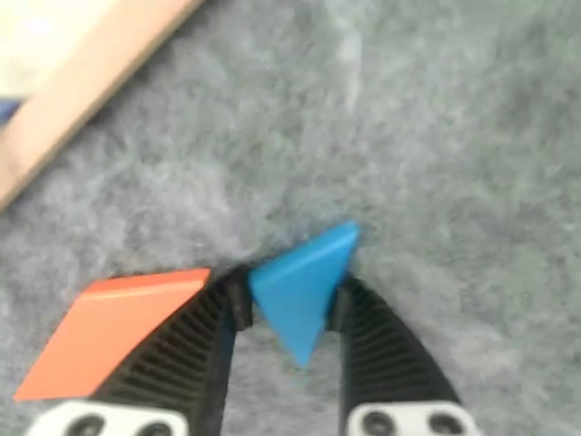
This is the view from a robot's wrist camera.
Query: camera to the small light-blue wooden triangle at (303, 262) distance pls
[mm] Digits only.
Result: 115
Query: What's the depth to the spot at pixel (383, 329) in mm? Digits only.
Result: 101
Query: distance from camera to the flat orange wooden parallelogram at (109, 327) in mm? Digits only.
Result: 121
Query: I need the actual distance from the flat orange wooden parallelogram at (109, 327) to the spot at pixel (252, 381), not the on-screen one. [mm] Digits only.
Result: 51
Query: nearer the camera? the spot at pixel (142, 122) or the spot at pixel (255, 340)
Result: spot at pixel (142, 122)
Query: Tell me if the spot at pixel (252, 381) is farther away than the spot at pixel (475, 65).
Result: Yep
